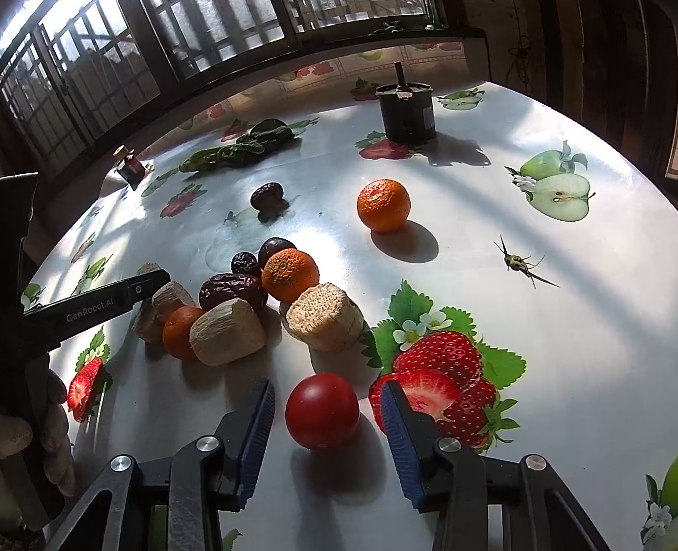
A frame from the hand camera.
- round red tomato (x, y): (323, 416)
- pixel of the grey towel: Not found.
